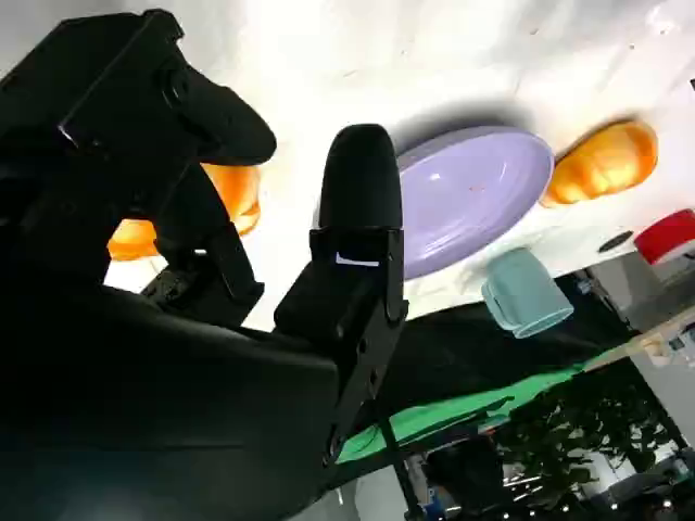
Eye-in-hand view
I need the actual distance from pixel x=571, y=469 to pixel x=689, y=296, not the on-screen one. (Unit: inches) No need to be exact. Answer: It comes to 116 inches.
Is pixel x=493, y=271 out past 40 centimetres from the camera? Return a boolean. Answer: true
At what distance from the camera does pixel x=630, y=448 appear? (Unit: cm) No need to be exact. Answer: Depth: 383 centimetres.
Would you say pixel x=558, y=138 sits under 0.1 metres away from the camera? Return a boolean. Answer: false
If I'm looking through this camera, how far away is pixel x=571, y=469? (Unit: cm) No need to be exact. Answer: Roughly 401 centimetres from the viewpoint.
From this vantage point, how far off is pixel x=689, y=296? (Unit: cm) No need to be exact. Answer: I'd estimate 178 centimetres.
